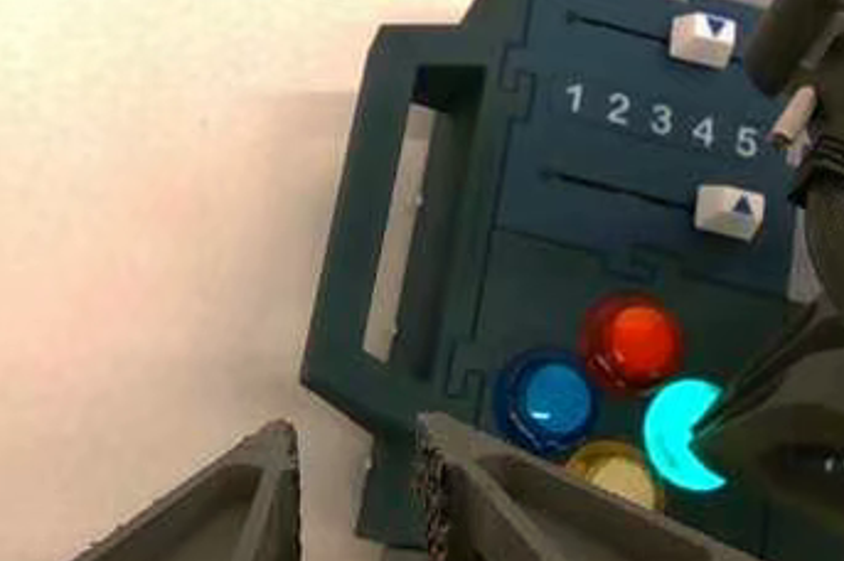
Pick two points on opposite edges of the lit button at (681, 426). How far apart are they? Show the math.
Physical span ≈ 3.3 cm
Opposite edges: (679, 380), (685, 491)
Span in pixels = √((685 - 679)² + (491 - 380)²) = 111 px
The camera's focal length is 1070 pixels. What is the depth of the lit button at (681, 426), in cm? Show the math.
Depth = focal length · physical span / span in pixels = 1070 · 3.3 / 111 = 31.8 cm
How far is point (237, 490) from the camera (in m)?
0.111
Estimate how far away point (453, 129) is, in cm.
37.0
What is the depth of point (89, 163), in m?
0.407
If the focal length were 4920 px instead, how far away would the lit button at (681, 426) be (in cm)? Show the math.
Depth = focal length · physical span / span in pixels = 4920 · 3.3 / 111 = 146.3 cm
